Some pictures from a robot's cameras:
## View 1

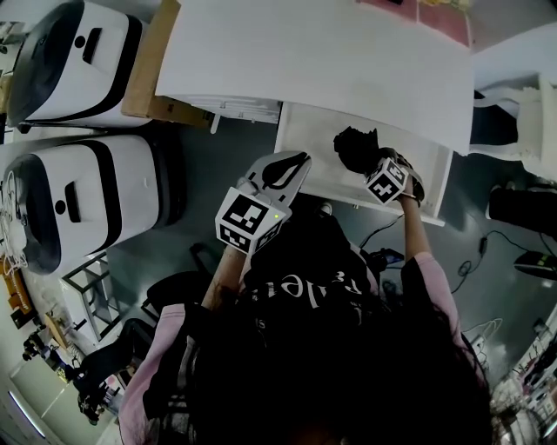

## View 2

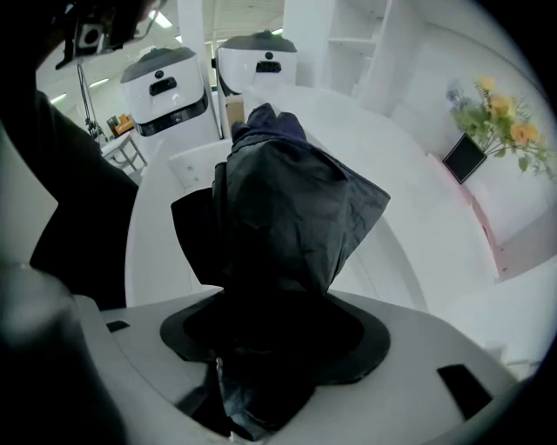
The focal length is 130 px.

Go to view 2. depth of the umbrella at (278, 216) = 7 cm
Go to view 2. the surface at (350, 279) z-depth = 20 cm
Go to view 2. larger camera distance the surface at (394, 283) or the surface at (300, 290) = the surface at (394, 283)
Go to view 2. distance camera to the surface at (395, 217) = 13 cm
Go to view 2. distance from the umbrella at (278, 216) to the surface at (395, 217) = 15 cm
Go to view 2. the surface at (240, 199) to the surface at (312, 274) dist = 6 cm
